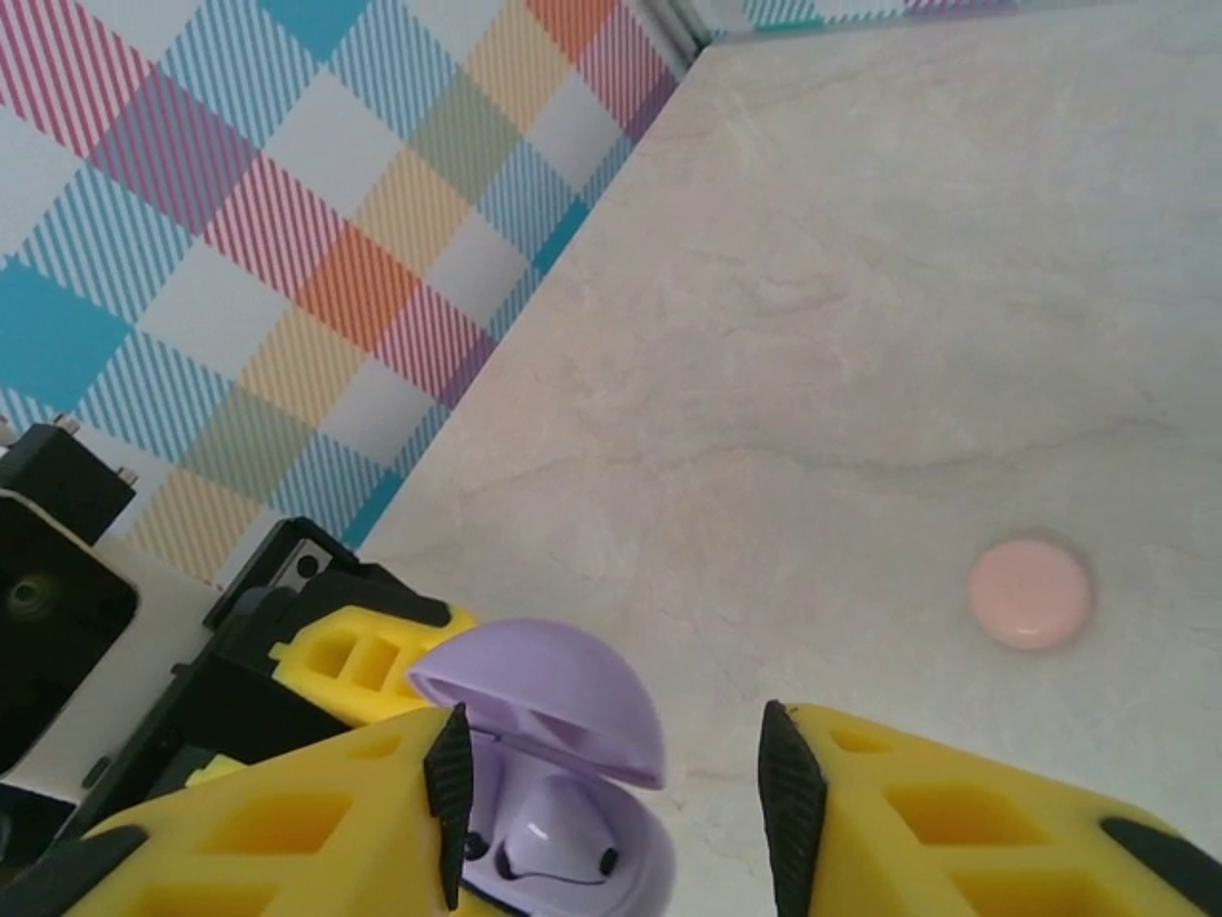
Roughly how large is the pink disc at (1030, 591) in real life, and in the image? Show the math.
True size ~ 4.8 cm
Edge pixels: (1030, 539), (1030, 648)
Size in pixels = 648 - 539 = 109 px
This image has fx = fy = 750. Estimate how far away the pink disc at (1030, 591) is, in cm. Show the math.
Distance = focal length * true size / size in pixels = 750 * 4.8 / 109 = 33.0 cm
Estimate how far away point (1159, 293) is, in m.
0.369
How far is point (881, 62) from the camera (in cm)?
57.7
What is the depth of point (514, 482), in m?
0.613
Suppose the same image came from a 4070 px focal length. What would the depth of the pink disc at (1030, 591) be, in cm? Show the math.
Distance = focal length * true size / size in pixels = 4070 * 4.8 / 109 = 179.2 cm
